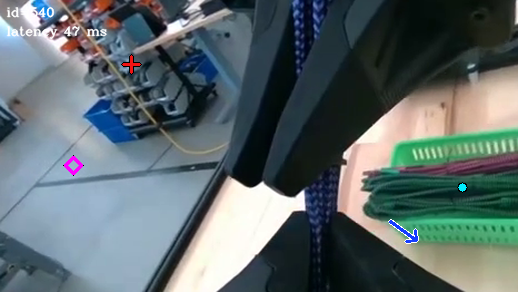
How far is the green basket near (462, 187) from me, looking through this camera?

Looks like 0.32m.

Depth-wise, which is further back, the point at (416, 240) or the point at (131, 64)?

The point at (131, 64) is the more distant one.

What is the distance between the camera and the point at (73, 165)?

Close to 4.20m.

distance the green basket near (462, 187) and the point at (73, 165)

They're about 4.49m apart.

